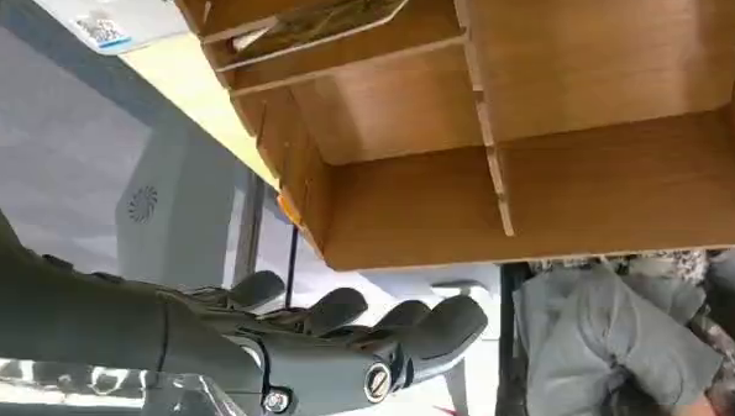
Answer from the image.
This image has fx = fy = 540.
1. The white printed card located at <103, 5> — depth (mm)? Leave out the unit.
252
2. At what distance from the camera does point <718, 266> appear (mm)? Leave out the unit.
845
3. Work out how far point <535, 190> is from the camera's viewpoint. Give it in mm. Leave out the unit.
257
